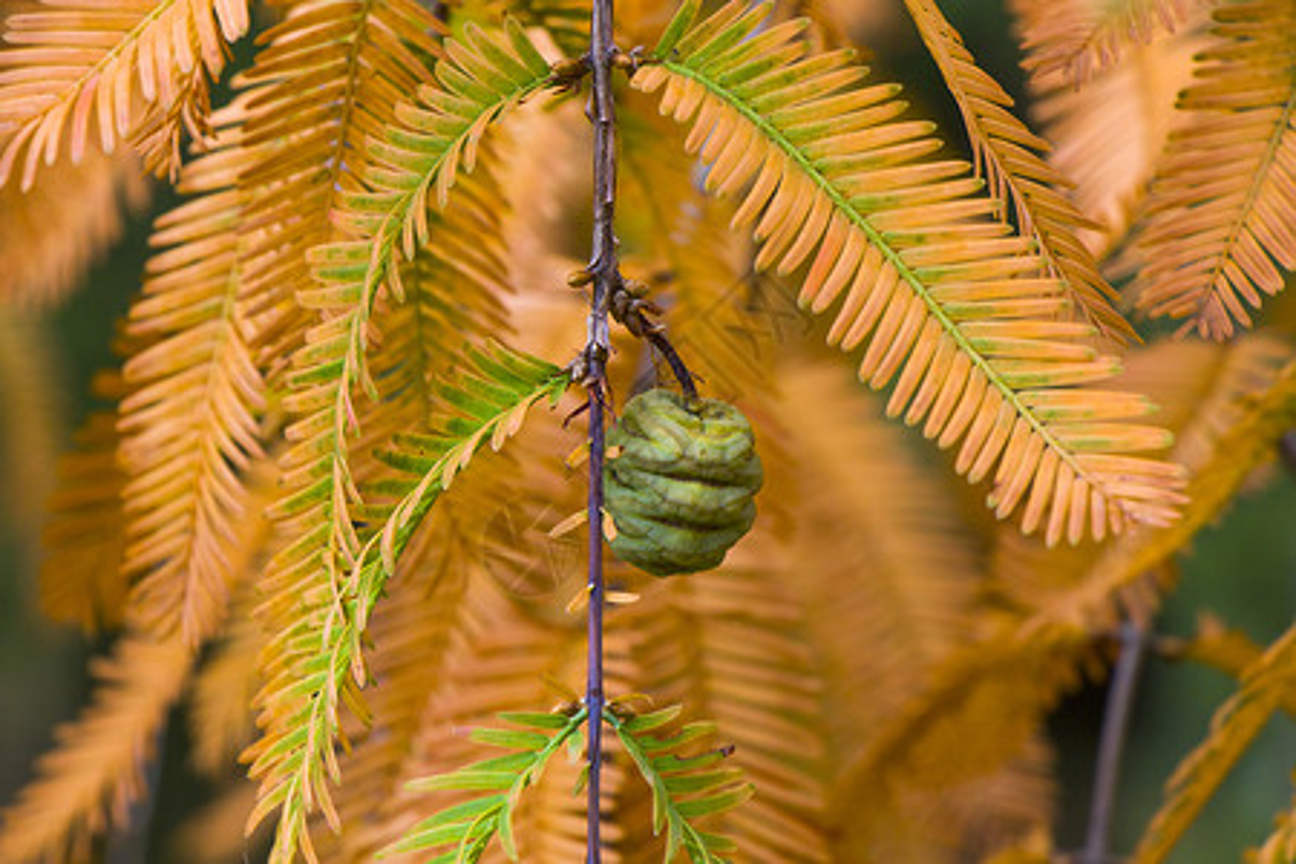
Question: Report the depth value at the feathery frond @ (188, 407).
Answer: Estimated at 244 mm.

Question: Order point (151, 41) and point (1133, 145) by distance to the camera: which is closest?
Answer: That would be point (151, 41).

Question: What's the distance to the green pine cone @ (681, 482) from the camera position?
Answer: Approximately 201 mm.

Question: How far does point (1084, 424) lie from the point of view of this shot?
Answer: 198 mm, roughly.

